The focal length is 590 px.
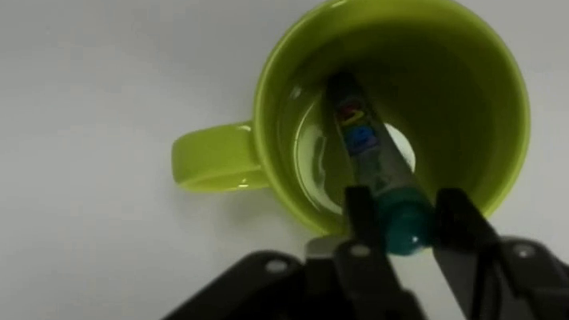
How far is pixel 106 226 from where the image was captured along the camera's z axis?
285mm

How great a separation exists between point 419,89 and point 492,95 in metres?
0.04

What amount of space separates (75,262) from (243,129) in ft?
0.43

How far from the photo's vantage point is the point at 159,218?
0.28 m

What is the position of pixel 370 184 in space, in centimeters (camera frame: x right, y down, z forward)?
(2.5, 0.7, 17.1)

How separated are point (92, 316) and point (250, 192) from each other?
0.312 feet

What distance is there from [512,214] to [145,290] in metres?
0.18

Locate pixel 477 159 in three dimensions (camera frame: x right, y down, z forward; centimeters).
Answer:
(6.8, 0.0, 20.5)

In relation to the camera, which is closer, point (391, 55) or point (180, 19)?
point (391, 55)

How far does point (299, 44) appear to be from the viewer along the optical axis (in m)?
0.19

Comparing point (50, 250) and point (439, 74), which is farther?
point (50, 250)

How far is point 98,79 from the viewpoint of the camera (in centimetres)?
29.3

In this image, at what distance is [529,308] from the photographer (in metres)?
0.10

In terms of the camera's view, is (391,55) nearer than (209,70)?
Yes

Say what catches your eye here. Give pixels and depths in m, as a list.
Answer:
- yellow-green cup (484, 44): 0.186 m
- marker (376, 160): 0.179 m

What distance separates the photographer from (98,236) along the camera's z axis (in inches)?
11.20

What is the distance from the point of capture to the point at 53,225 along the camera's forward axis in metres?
0.29

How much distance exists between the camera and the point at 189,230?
0.922 ft
